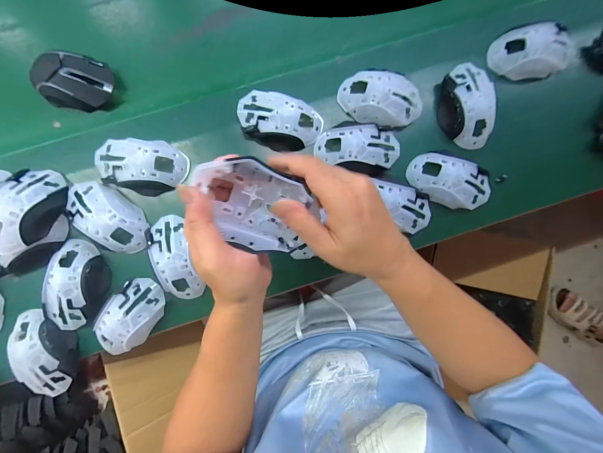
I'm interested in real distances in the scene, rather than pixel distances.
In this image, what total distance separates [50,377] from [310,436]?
1.123ft

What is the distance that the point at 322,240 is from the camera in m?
0.239

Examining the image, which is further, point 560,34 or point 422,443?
point 560,34

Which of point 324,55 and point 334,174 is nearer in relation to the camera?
point 334,174

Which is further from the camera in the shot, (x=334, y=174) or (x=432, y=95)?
(x=432, y=95)

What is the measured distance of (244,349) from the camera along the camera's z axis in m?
0.279

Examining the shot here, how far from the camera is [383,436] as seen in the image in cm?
25.9

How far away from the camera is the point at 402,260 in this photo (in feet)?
0.855

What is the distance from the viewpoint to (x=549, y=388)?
256 millimetres

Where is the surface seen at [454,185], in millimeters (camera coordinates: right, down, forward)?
(212, -56, 370)

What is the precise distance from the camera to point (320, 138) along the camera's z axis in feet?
1.275

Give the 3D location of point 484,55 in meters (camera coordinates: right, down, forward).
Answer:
(0.287, -0.267, 0.419)

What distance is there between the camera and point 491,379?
288mm

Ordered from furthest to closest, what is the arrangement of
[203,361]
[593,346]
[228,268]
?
[593,346]
[203,361]
[228,268]

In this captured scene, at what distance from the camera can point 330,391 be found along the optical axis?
13.30 inches

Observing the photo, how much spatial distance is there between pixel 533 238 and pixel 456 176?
879 mm

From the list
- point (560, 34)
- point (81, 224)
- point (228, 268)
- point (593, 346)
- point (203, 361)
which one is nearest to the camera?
point (228, 268)

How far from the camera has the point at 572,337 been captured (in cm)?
103.3

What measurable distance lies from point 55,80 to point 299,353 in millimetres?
513

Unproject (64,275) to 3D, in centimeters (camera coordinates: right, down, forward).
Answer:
(-30.4, 6.2, 34.4)

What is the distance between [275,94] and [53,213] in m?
0.333

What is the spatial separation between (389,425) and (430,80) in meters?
0.460

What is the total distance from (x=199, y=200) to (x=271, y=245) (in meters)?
0.076
